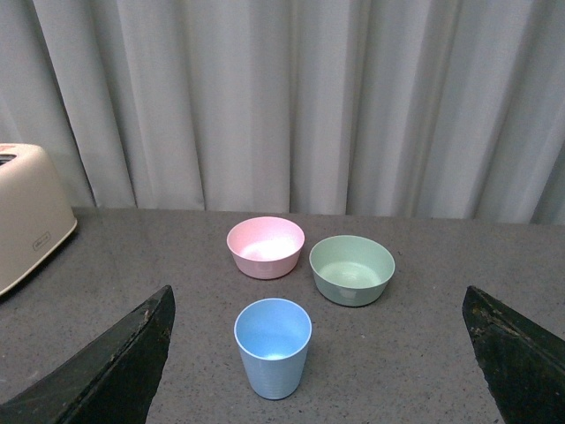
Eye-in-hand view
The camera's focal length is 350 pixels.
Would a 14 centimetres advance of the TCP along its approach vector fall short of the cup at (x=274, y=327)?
yes
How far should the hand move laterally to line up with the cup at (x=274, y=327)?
19 millimetres left
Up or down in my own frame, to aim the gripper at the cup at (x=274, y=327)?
down
